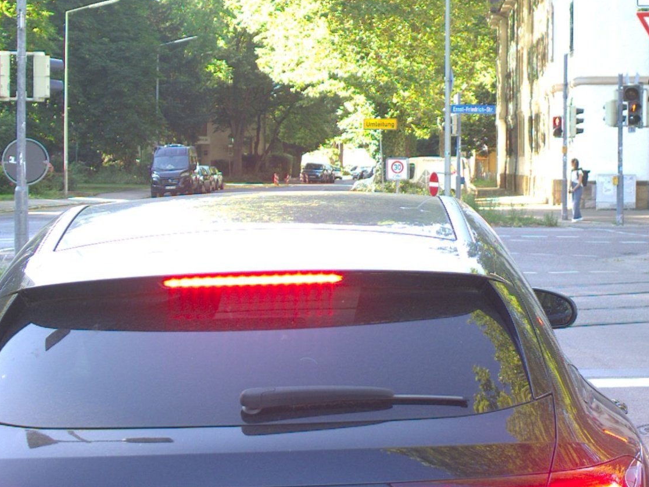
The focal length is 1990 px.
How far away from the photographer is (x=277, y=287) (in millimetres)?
4044

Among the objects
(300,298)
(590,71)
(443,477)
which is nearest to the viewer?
(443,477)

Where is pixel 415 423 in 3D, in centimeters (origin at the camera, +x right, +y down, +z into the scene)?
(17, 34, 381)

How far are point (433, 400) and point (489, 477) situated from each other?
7.9 inches

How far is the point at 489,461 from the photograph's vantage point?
3692mm

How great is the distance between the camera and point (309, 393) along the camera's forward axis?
12.8 ft

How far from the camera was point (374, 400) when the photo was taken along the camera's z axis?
3.83 meters

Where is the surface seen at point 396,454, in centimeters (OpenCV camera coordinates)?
(14, 39, 377)

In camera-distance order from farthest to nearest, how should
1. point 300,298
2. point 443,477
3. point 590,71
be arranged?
point 590,71 > point 300,298 > point 443,477

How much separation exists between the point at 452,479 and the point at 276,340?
56cm

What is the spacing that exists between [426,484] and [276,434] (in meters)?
0.29

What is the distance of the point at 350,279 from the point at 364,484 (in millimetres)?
646

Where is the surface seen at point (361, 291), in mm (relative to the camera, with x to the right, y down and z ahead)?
(73, 95, 3985)

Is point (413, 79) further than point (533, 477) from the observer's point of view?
Yes

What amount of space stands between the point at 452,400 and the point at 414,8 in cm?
5901

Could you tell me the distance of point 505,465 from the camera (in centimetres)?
368

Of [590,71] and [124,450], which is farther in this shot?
[590,71]

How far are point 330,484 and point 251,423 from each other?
7.4 inches

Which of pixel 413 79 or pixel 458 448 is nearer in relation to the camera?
pixel 458 448

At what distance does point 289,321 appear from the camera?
4.11m

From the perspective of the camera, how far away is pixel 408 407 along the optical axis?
3.79 m

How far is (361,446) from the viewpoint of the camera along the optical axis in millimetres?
3781

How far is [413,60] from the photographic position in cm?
6412
